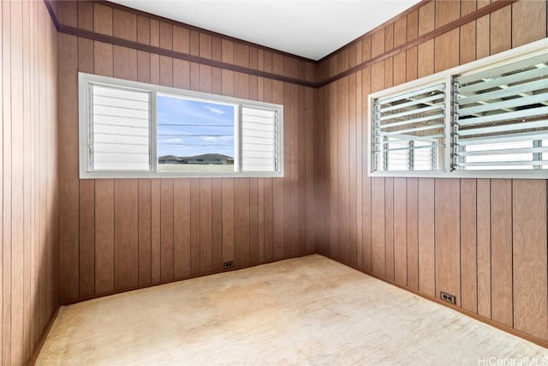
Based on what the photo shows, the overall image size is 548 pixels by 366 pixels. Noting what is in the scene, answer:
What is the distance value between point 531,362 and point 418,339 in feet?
2.06

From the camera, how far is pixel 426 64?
2.51 metres

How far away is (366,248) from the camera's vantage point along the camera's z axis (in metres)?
3.16

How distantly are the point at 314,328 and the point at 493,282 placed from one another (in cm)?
144

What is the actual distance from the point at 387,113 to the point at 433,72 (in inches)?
26.5

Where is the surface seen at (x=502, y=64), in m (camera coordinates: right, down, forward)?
(1.73, -0.89, 2.03)

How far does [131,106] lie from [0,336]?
2.08 meters

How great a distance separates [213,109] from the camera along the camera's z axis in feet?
10.5

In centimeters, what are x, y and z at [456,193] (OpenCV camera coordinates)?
(157, 9, 230)

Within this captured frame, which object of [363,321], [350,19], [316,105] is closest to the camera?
[363,321]

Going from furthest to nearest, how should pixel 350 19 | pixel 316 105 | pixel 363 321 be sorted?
1. pixel 316 105
2. pixel 350 19
3. pixel 363 321

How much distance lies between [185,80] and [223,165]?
3.36 feet

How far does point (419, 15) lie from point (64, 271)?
159 inches

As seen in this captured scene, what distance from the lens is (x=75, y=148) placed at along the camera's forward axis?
244cm

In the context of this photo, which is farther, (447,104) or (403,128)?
(403,128)

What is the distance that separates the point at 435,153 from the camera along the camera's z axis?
3.22 metres

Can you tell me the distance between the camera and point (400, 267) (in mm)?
2779

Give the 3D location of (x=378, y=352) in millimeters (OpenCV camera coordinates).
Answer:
(679, 1098, 1738)

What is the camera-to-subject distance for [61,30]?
2.38 metres

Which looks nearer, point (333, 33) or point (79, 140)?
point (79, 140)

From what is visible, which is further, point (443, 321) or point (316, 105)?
point (316, 105)

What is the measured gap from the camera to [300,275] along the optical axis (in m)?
3.08

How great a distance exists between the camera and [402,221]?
2.77m
